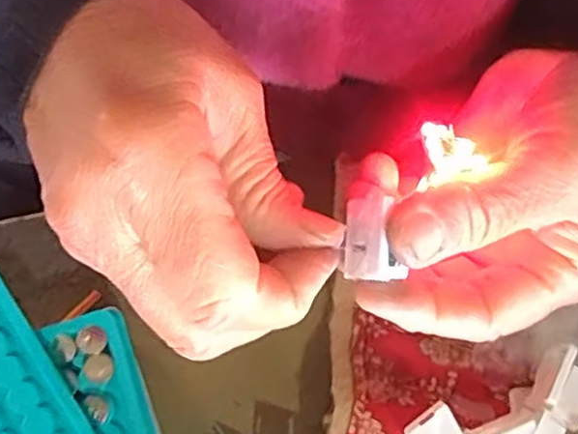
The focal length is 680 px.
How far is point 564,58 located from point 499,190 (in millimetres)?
61

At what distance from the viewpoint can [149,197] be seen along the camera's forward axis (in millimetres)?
174

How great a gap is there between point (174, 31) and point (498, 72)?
126 millimetres

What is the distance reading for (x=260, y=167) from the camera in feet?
0.683

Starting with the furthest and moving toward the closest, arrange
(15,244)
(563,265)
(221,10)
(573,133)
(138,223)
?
(15,244) → (221,10) → (563,265) → (573,133) → (138,223)

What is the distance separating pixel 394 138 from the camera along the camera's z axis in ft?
1.029

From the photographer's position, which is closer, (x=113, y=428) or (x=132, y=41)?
(x=132, y=41)

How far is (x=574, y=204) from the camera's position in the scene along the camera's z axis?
0.693 ft

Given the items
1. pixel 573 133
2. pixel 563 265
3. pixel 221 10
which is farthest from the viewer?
pixel 221 10

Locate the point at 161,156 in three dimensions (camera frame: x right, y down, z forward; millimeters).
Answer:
(-32, -15, 173)

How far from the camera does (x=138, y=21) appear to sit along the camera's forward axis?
19.3 centimetres

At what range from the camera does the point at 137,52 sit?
0.608 ft

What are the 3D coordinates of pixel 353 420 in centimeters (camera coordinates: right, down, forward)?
(2.6, 8.1, 26.7)

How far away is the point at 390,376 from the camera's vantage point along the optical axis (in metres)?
0.280

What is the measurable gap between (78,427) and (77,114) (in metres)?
0.134

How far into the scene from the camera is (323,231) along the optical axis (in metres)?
0.210

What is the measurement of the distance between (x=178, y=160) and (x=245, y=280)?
3.5 cm

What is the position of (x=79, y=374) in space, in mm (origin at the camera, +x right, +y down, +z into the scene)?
(-82, 62, 271)

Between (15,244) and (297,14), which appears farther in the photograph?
(15,244)

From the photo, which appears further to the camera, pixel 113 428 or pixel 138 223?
pixel 113 428

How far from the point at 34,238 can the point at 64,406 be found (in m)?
0.088

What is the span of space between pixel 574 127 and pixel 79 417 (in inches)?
8.09

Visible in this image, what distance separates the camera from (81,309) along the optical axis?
31.2 centimetres
